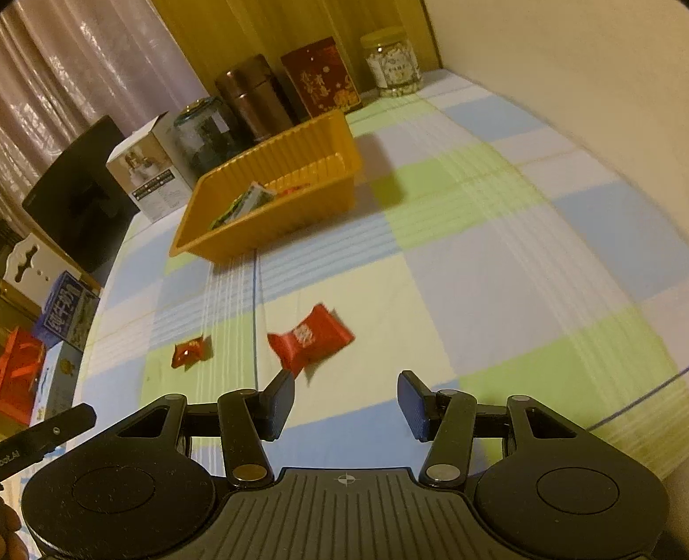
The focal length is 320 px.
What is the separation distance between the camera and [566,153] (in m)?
0.337

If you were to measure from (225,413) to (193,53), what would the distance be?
0.731 metres

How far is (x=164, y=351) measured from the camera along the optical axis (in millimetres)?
375

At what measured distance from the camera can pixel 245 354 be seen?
32.6 centimetres

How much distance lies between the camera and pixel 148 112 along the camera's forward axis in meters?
1.229

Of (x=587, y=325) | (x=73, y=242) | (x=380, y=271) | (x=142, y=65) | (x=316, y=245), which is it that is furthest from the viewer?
(x=142, y=65)

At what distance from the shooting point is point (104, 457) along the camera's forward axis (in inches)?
1.93

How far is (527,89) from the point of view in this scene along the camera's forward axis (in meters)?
0.396

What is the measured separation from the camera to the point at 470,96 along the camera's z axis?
50.9 cm

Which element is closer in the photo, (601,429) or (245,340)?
(601,429)

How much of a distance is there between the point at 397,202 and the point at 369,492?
14.35 inches

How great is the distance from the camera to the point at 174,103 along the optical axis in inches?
49.84

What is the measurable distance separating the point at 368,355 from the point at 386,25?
0.680 meters

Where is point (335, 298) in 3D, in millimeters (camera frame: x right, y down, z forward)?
(-9, 19, 328)

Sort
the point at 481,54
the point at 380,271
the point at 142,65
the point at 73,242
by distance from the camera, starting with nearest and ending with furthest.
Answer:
the point at 380,271 < the point at 481,54 < the point at 73,242 < the point at 142,65

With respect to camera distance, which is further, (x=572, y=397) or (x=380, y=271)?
(x=380, y=271)

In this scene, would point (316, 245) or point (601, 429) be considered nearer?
point (601, 429)

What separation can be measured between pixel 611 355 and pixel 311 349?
250 mm

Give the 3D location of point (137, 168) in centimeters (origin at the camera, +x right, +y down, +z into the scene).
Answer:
(-41.4, -23.1, 54.3)

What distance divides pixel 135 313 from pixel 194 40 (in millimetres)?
552

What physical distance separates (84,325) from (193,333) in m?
0.755

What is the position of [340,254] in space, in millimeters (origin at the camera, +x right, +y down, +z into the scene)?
(-4, -28, 365)

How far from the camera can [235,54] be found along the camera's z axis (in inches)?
21.43
